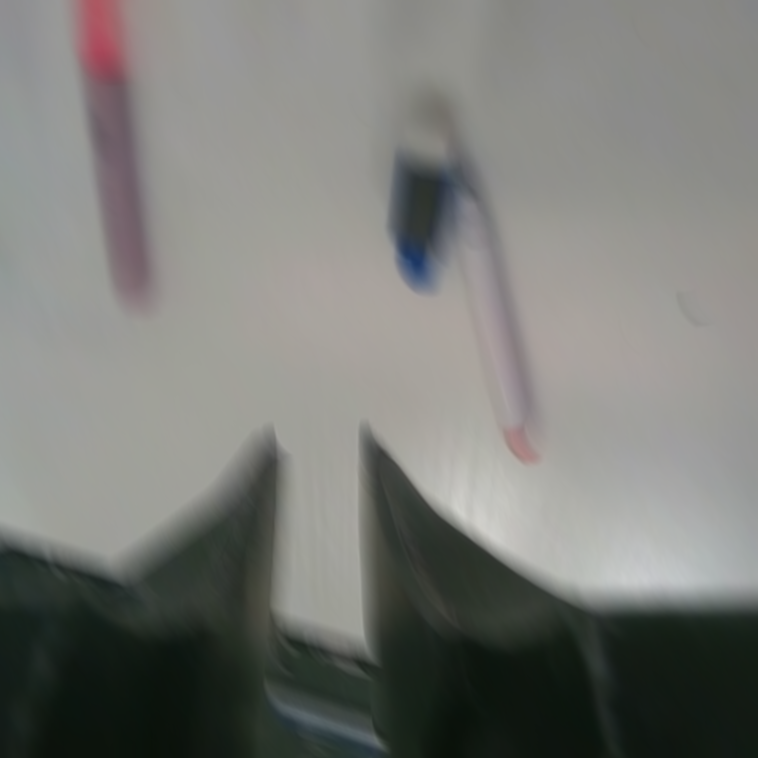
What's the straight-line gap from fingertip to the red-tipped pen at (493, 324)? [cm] 7.4 centimeters from the fingertips.
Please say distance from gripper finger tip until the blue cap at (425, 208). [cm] Estimated at 7.2 centimeters.
